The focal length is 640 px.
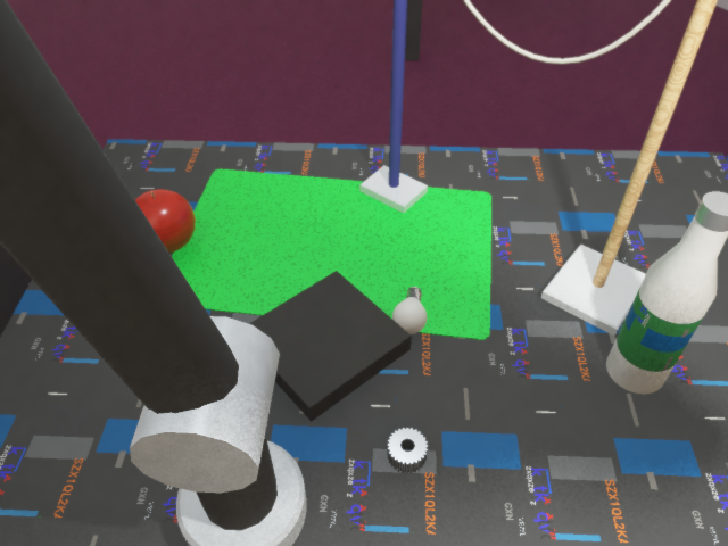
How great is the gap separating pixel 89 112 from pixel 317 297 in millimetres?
1830

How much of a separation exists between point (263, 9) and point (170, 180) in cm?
209.2

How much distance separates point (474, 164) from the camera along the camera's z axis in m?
0.93

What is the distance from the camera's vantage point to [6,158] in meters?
0.27

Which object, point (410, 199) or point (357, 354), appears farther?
point (410, 199)

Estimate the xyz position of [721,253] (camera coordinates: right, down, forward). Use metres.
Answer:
(0.447, -0.025, 0.801)

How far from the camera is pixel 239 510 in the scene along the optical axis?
506mm

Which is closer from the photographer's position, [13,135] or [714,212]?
[13,135]

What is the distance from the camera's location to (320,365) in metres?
0.66

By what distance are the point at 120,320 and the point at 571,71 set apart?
2358mm

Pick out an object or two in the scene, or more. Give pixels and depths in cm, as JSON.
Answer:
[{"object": "bulb", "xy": [411, 312], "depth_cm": 68.9}, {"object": "gear", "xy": [407, 457], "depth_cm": 59.3}, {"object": "bottle", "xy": [671, 302], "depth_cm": 56.5}, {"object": "box", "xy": [330, 342], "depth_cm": 67.4}]

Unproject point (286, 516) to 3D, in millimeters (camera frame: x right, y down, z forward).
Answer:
(-66, 205, 540)

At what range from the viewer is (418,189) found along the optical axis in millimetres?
864

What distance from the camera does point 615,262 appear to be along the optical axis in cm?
76.9

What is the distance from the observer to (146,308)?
0.34 m

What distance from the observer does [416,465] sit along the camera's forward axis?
1.967 feet

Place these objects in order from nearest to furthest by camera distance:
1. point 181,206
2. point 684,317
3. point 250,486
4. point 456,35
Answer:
point 250,486 → point 684,317 → point 181,206 → point 456,35

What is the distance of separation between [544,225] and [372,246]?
0.23 m
